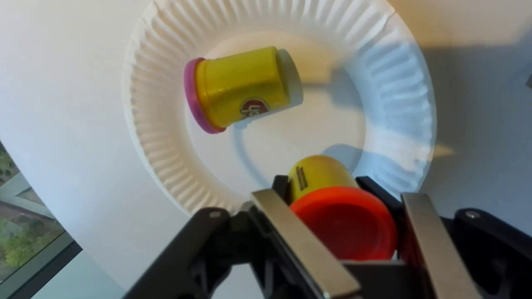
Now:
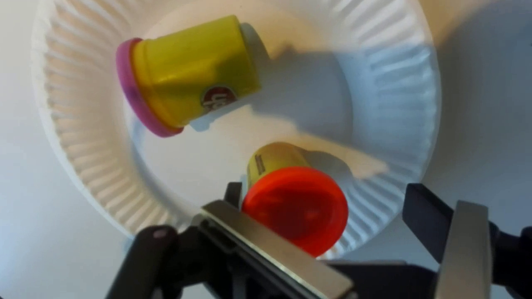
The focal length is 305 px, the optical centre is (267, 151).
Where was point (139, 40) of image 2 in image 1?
[202, 60]
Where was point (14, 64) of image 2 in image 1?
[110, 68]
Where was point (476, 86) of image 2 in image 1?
[475, 118]
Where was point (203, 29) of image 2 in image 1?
[248, 57]
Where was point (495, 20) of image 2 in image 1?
[493, 64]
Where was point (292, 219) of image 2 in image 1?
moved
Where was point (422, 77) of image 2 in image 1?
[422, 108]
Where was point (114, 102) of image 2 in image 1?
[177, 103]
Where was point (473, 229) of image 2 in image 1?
on the gripper
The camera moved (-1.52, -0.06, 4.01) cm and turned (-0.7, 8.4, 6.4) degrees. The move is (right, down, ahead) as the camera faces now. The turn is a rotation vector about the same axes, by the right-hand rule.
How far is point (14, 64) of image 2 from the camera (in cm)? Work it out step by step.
Same point in image 1: (110, 68)
Lens distortion: small
Corrected for the turn = (110, 68) rotated by (0.7, -8.4, -6.4) degrees = (38, 78)
Shift in x = 38 − 14 = 24 px
Pixels from centre = 38 − 267 = -229 px
Depth = (focal length × move right − pixels from centre × move ahead) / shift = (305 × (-1.52) − (-229) × 4.01) / 24 = (-463.6 − (-918.29)) / 24 = 454.69 / 24 = 18.9 cm
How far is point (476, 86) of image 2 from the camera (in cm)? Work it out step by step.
Same point in image 1: (475, 118)
Lens distortion: small
Corrected for the turn = (475, 118) rotated by (0.7, -8.4, -6.4) degrees = (411, 98)
Shift in x = 411 − 476 = -65 px
Pixels from centre = 411 − 267 = 144 px
Depth = (focal length × move right − pixels from centre × move ahead) / shift = (305 × (-1.52) − 144 × 4.01) / (-65) = (-463.6 − 577.44) / (-65) = -1041.04 / (-65) = 16.0 cm
